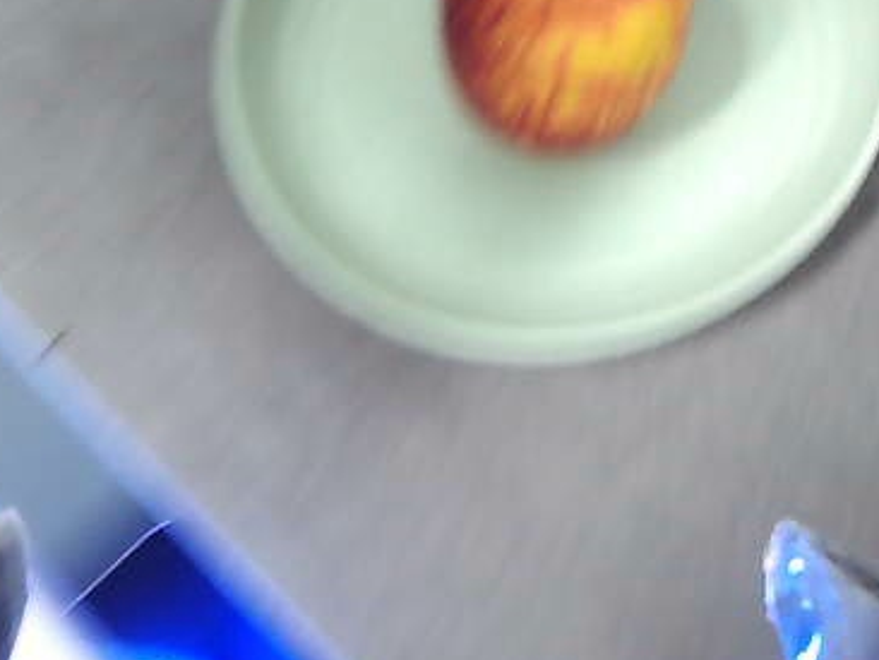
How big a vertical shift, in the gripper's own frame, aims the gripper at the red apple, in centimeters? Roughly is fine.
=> Jog 5 centimetres up.
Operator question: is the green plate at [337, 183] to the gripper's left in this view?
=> yes
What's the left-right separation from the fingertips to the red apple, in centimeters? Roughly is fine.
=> I'd say 4 centimetres right.
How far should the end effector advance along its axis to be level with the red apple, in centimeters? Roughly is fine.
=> Approx. 17 centimetres.
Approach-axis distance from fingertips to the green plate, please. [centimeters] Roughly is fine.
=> About 23 centimetres.
